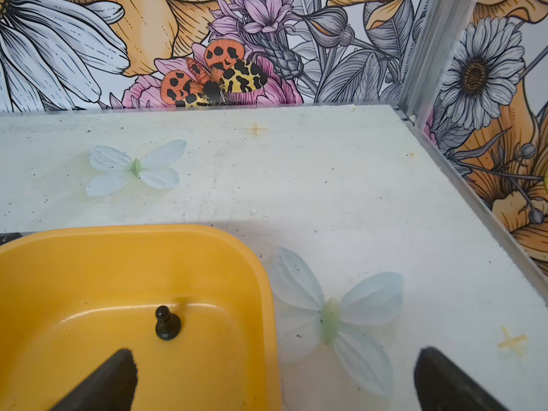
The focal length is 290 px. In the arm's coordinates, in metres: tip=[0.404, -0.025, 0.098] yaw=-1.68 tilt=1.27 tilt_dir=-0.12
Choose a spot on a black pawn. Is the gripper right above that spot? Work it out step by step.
Black pawn: pixel (168, 323)
Going straight down, the gripper lands at: (271, 389)
Offset right in the picture ~ -0.064 m
Offset up in the picture ~ 0.048 m
Picture right, in the arm's axes = (cos(yaw), sin(yaw)) = (cos(-1.68), sin(-1.68)) = (-0.109, -0.994)
Picture up, in the arm's axes = (-sin(yaw), cos(yaw)) = (0.994, -0.109)
Move = offset right * picture right + offset up * picture up = -0.064 * (-0.109, -0.994) + 0.048 * (0.994, -0.109) = (0.055, 0.058) m
New position = tip + move = (0.404, -0.025) + (0.055, 0.058) = (0.459, 0.033) m
Length of the move = sqrt(0.055**2 + 0.058**2) = 0.080 m
Lined up (within 0.02 m)? 0.080 >= 0.02, so no
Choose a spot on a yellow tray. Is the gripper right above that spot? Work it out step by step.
Yellow tray: pixel (26, 319)
Going straight down, the gripper lands at: (271, 389)
Offset right in the picture ~ -0.148 m
Offset up in the picture ~ 0.047 m
Picture right, in the arm's axes = (cos(yaw), sin(yaw)) = (cos(-1.68), sin(-1.68)) = (-0.109, -0.994)
Picture up, in the arm's axes = (-sin(yaw), cos(yaw)) = (0.994, -0.109)
Move = offset right * picture right + offset up * picture up = -0.148 * (-0.109, -0.994) + 0.047 * (0.994, -0.109) = (0.063, 0.142) m
New position = tip + move = (0.404, -0.025) + (0.063, 0.142) = (0.467, 0.117) m
Length of the move = sqrt(0.063**2 + 0.142**2) = 0.155 m
Lined up (within 0.02 m)? 0.155 >= 0.02, so no
